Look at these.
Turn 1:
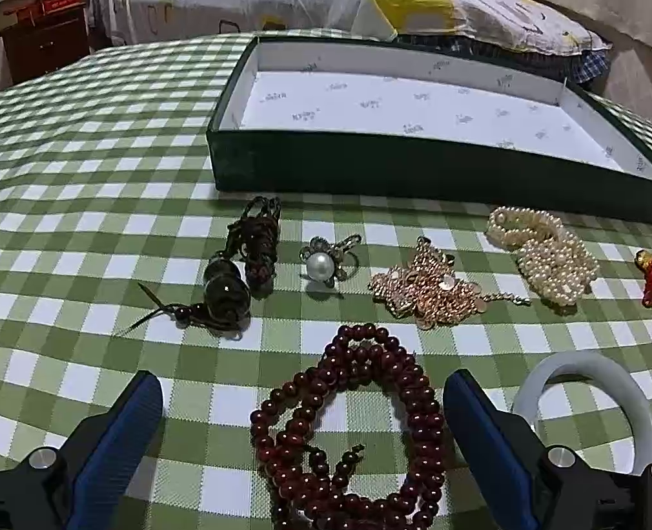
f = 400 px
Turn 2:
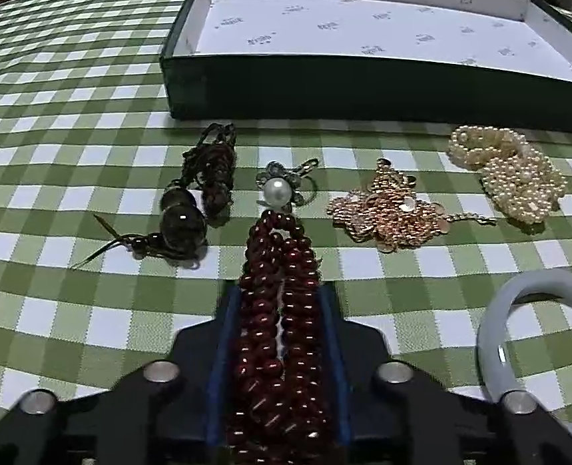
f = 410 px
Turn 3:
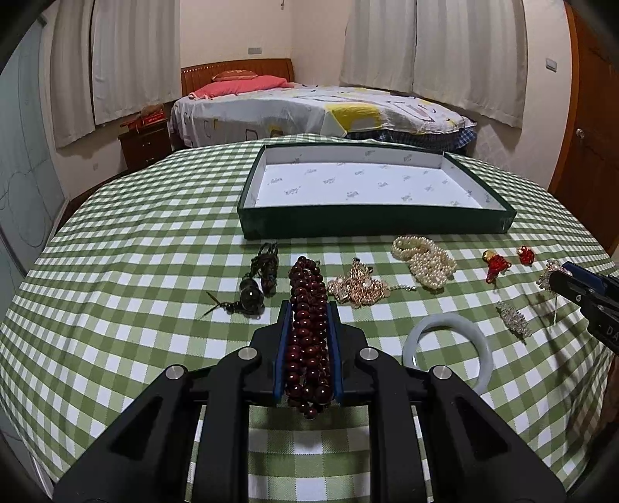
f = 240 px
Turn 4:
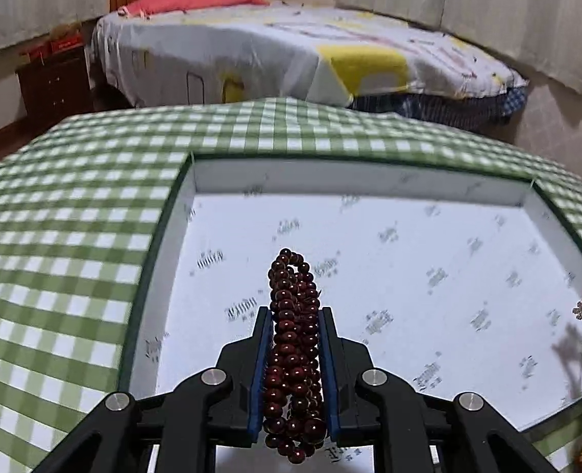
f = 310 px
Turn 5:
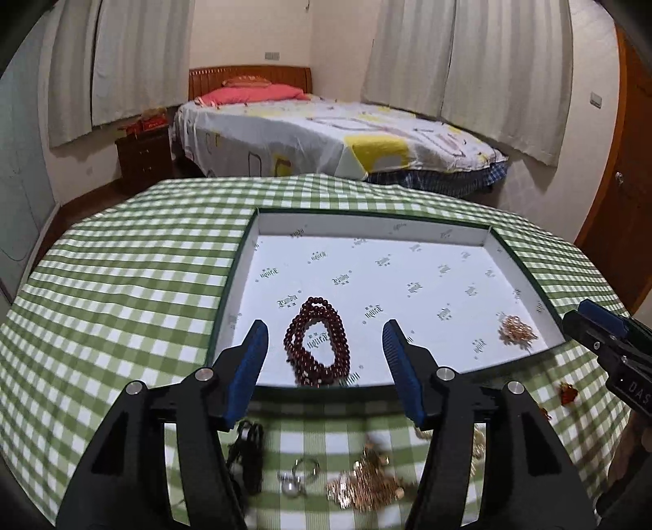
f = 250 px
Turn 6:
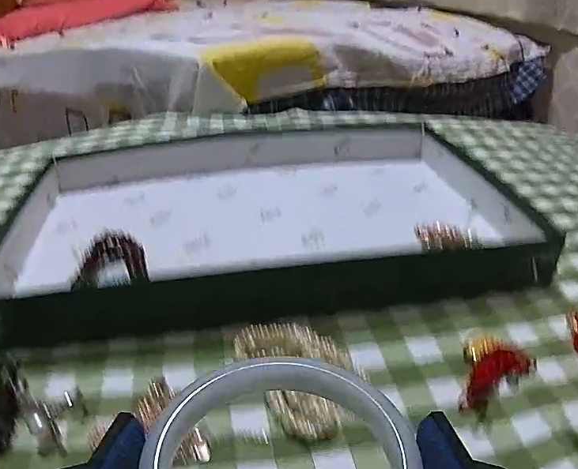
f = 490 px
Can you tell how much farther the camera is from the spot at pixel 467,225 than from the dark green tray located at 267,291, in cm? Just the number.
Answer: 10.1
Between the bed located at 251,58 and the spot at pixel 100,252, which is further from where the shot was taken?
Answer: bed located at 251,58
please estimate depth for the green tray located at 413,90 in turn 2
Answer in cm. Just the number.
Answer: 18.9
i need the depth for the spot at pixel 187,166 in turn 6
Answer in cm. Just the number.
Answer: 40.8
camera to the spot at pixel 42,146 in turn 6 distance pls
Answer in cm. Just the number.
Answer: 51.4
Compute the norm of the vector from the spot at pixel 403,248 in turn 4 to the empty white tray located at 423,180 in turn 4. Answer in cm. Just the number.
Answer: 7.5
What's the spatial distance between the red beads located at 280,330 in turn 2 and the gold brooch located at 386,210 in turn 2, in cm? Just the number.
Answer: 7.5
